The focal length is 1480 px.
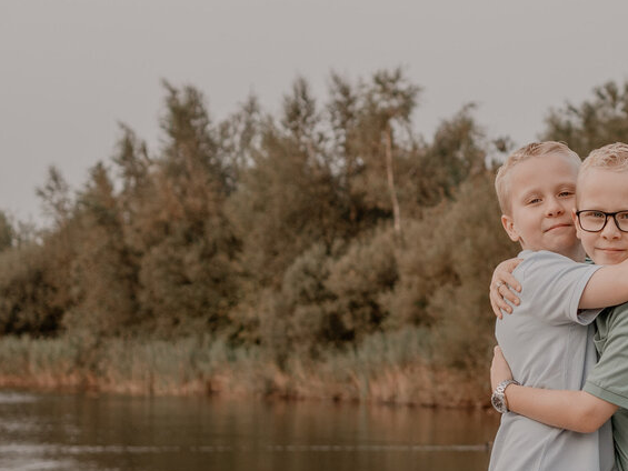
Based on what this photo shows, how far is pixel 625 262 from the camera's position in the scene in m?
3.67

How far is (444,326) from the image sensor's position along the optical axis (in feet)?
116

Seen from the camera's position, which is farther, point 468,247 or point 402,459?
point 468,247

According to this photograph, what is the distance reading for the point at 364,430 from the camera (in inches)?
1110

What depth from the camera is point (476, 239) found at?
3505cm

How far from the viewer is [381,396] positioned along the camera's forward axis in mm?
37395

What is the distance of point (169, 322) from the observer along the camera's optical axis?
5261 centimetres

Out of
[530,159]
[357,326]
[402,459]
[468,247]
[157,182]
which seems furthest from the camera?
[157,182]

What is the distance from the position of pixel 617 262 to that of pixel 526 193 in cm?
33

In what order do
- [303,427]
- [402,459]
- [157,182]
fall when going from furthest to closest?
[157,182] > [303,427] > [402,459]

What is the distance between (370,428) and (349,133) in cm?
2199

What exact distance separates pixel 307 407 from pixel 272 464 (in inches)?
596

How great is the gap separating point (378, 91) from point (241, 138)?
17313mm

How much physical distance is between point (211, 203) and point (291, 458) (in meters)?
31.2

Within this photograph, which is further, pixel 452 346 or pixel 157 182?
pixel 157 182

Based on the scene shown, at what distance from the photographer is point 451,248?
3766cm

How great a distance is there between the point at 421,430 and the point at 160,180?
1095 inches

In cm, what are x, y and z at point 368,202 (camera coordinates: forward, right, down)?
(4734, 174, -105)

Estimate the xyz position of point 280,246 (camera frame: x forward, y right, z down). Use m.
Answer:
(47.67, -1.07, 0.34)

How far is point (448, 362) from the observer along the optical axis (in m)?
34.9

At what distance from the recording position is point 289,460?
2223 centimetres

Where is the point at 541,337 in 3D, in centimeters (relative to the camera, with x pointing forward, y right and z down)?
(384, 59, 26)

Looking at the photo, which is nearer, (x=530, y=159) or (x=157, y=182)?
(x=530, y=159)
